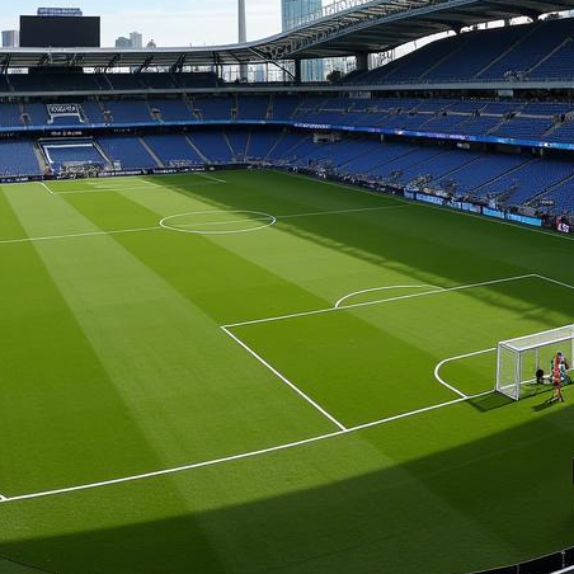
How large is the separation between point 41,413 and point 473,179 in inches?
1517

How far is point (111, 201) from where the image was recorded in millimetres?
54092

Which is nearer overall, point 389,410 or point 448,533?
point 448,533

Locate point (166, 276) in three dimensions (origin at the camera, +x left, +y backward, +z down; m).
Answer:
(5.70, -34.44, -0.68)

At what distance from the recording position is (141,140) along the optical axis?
247ft

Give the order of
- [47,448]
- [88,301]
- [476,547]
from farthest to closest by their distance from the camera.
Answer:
[88,301]
[47,448]
[476,547]

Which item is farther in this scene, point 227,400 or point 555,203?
point 555,203

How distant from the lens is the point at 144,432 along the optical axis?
20.0 metres

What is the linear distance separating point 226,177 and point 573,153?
2987cm

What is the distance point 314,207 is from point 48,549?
3746 cm

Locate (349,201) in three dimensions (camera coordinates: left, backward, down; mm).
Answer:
(-4586, -53201, -6524)

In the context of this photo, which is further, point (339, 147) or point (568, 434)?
point (339, 147)

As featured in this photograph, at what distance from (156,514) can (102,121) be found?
64.7 m

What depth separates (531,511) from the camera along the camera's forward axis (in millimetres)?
16803

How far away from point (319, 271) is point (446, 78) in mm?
33943

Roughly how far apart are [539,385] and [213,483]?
10.4 meters

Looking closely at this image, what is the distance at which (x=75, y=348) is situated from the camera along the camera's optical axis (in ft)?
83.7

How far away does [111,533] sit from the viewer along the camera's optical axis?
15939mm

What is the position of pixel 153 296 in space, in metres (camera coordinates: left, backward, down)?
(5.78, -31.46, 0.24)

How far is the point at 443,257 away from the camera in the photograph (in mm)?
37016

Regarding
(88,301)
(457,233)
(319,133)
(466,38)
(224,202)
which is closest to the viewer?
(88,301)

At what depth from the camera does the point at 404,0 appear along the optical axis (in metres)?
50.7

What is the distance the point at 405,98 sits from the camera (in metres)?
67.2
